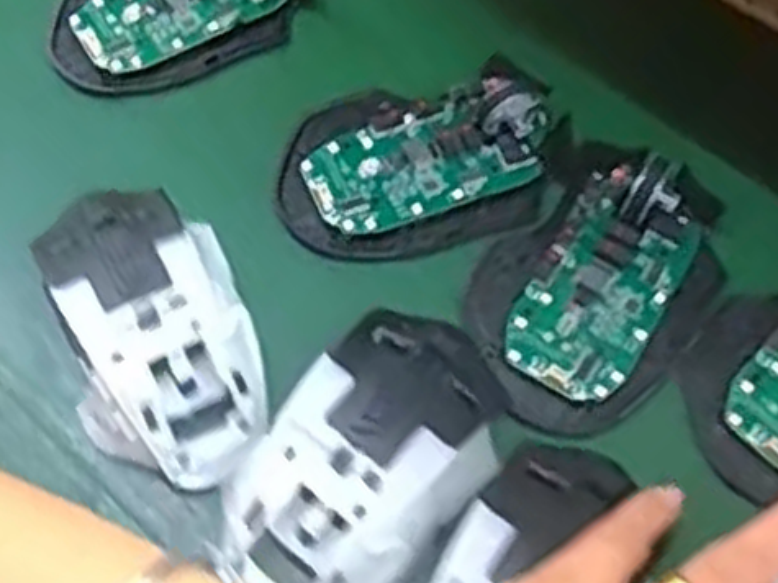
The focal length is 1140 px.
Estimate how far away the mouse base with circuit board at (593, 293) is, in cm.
41.0
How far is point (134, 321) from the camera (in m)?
0.389
